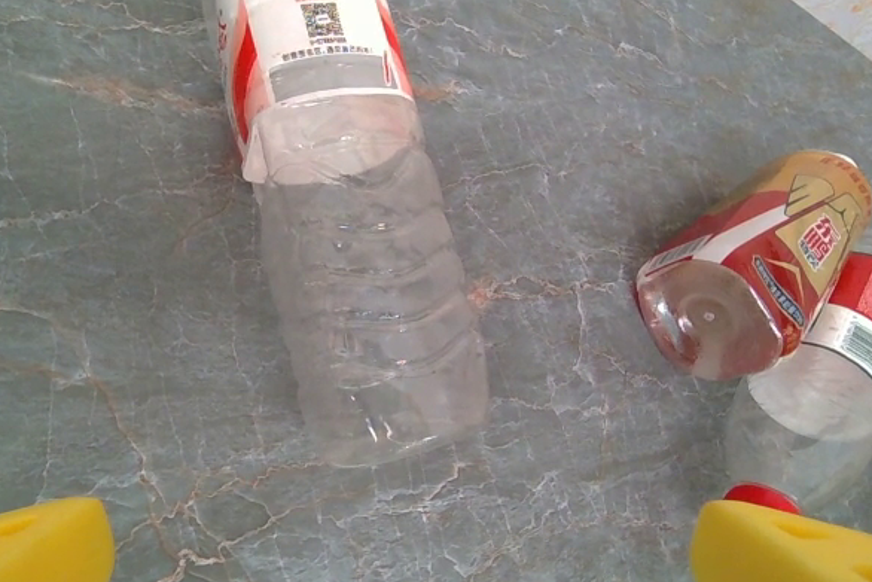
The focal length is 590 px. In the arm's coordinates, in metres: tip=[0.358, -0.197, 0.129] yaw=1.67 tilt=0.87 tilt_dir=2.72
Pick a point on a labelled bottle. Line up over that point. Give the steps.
Labelled bottle: at (356, 296)
Spot straight below the gripper: (227, 501)
Offset right in the picture ~ 0.020 m
Offset up in the picture ~ 0.058 m
Picture right, in the arm's axes = (cos(yaw), sin(yaw)) = (cos(1.67), sin(1.67)) = (-0.099, 0.995)
Picture up, in the arm's axes = (-sin(yaw), cos(yaw)) = (-0.995, -0.099)
Move = offset right * picture right + offset up * picture up = 0.020 * (-0.099, 0.995) + 0.058 * (-0.995, -0.099) = (-0.060, 0.014) m
Target = tip + move = (0.358, -0.197) + (-0.060, 0.014) = (0.298, -0.183) m
Length of the move = sqrt((-0.060)**2 + 0.014**2) = 0.062 m
Lined up before the move (within 0.02 m)? 0.062 >= 0.02, so no
